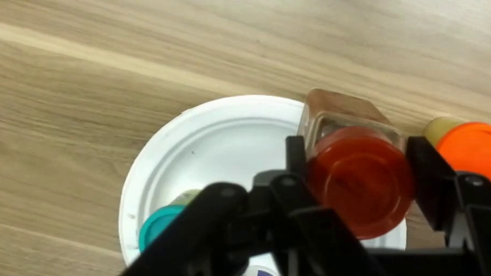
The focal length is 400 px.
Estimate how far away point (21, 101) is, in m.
0.312
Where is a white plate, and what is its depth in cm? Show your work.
Position in the image: (219, 143)
Edges: (119, 211), (296, 101)
Apparent size = √((296 − 119)² + (211 − 101)²) = 208 px
Physical size ≈ 16.0 cm
Distance = focal length × physical size / apparent size = 400 × 16.0 / 208 = 30.8 cm
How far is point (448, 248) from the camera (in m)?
0.101
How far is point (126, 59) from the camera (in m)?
0.303
